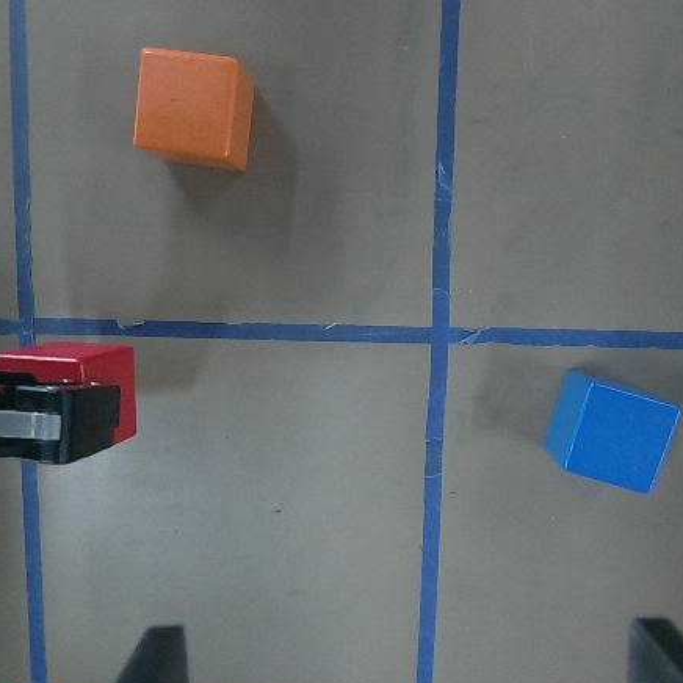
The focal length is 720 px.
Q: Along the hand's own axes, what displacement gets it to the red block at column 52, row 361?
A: Left 0.155 m, up 0.048 m, forward 0.193 m.
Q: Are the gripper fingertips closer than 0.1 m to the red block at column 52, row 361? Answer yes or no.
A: No.
